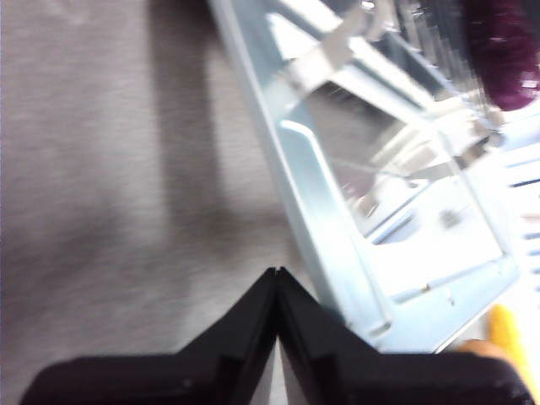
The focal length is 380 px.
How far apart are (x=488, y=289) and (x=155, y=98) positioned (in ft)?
0.736

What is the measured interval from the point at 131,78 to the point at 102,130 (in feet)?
0.102

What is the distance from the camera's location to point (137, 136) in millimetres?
162

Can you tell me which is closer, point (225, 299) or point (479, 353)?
point (225, 299)

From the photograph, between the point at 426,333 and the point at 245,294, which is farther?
the point at 426,333

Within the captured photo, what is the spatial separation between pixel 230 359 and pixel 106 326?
0.085m

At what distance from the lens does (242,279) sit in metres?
0.189

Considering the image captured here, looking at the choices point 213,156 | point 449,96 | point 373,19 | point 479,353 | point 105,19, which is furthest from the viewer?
point 479,353

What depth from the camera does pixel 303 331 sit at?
87 mm

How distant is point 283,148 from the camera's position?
117 millimetres

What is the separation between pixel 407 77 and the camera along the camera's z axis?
25.1cm

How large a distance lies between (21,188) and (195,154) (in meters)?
0.077

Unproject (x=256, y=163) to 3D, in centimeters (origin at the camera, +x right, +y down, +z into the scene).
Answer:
(-1.1, -2.3, 21.9)

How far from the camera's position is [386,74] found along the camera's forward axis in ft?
0.780

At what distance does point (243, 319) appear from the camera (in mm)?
93

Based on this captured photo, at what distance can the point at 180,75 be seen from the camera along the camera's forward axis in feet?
0.623

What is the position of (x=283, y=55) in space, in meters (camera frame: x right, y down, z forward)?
(0.003, -0.055, 0.144)

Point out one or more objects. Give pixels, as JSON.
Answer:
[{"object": "glass door", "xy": [396, 229]}]
